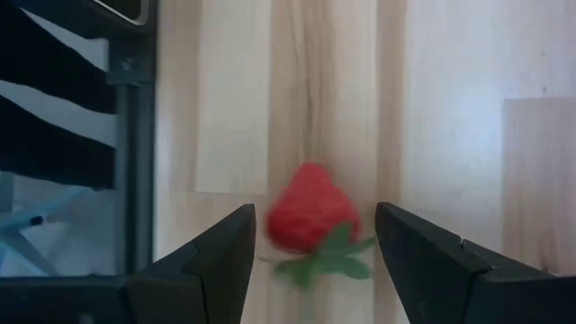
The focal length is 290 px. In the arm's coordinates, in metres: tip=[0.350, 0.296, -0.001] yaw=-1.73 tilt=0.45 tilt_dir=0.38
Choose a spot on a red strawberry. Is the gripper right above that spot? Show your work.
Red strawberry: at (312, 207)
Going straight down, the gripper lands at: (317, 214)
Gap right in the image ~ 0.000 m
Gap up in the image ~ 0.004 m
Image right, in the arm's axes = (cos(yaw), sin(yaw)) = (cos(-1.73), sin(-1.73)) = (-0.159, -0.987)
Image up, in the arm's axes = (-sin(yaw), cos(yaw)) = (0.987, -0.159)
Move = gap right * image right + gap up * image up = 0.000 * (-0.159, -0.987) + 0.004 * (0.987, -0.159) = (0.004, -0.001) m
New position = tip + move = (0.350, 0.296) + (0.004, -0.001) = (0.354, 0.295) m
Distance to move = sqrt(0.004**2 + (-0.001)**2) = 0.004 m
Lined up (within 0.02 m)? 0.004 < 0.02, so yes
